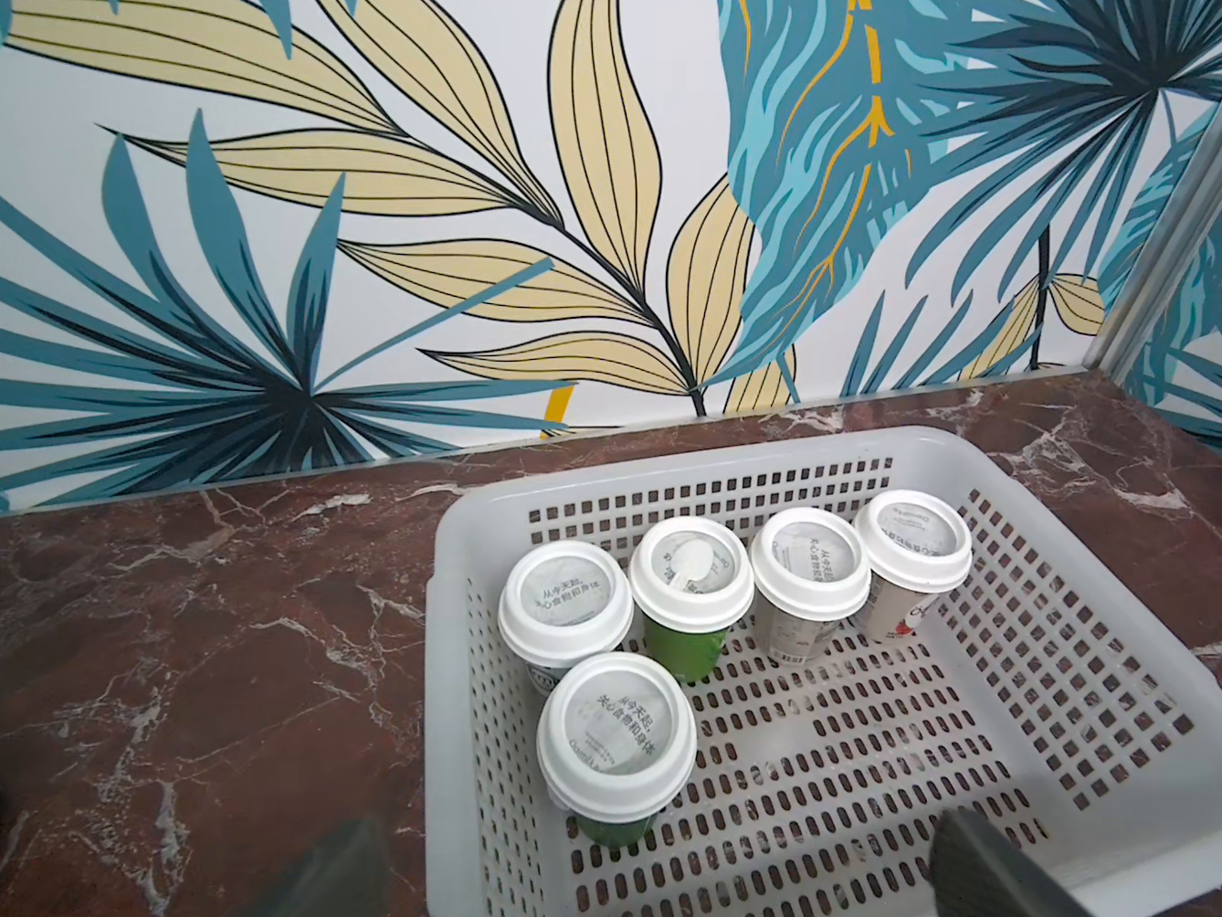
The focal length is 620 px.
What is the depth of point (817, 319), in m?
0.618
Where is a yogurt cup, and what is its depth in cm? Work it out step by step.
Location: (568, 595)
Edges: (507, 643), (619, 568)
Size in pixels = √((619 − 507)² + (643 − 568)²) = 135 px
Actual size ≈ 6.9 cm
Depth = focal length × actual size ÷ size in pixels = 620 × 6.9 ÷ 135 = 31.7 cm
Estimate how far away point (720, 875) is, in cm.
30.8
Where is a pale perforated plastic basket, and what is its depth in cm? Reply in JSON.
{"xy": [1043, 713], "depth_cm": 35.8}
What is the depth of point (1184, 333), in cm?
69.5
